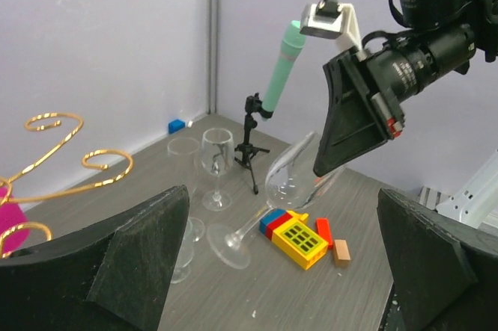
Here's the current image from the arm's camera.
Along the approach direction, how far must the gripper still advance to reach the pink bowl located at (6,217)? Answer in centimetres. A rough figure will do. 11 centimetres in the pointing direction.
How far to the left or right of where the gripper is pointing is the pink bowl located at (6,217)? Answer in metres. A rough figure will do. Around 0.33 metres to the left.
